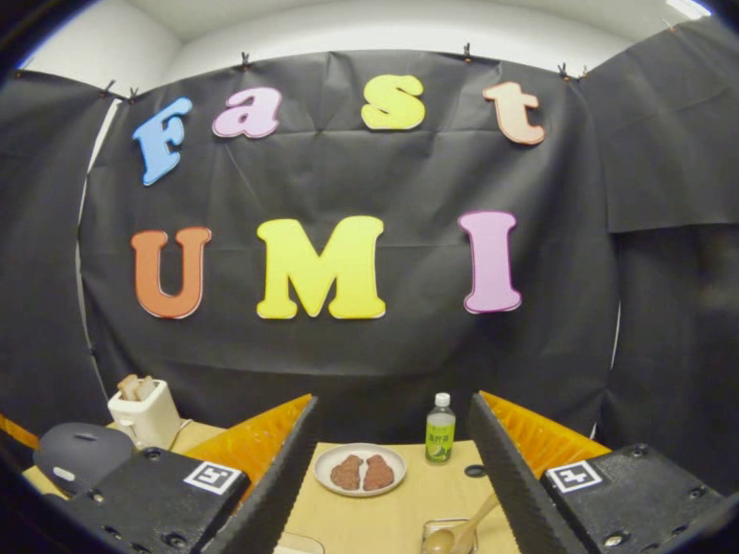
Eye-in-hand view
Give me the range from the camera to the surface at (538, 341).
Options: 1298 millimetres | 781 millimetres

781 millimetres

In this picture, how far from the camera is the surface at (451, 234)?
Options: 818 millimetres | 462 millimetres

818 millimetres

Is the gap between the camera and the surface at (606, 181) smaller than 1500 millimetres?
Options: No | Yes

Yes

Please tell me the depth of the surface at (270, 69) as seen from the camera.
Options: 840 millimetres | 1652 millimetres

840 millimetres

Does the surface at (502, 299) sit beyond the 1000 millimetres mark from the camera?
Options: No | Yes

No

